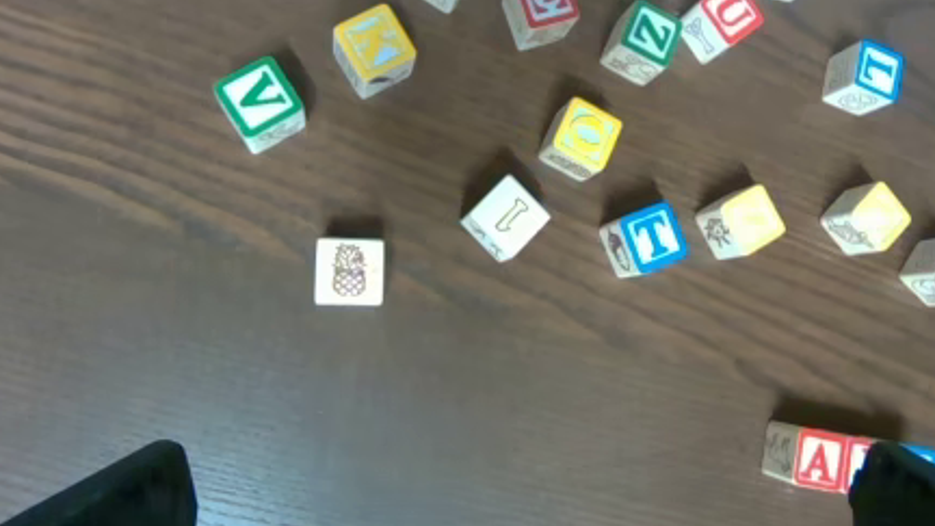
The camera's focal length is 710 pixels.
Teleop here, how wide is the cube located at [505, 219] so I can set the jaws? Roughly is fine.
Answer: 3 centimetres
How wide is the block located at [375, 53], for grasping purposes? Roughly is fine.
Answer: 4 centimetres
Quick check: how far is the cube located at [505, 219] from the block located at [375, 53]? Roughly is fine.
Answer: 10 centimetres
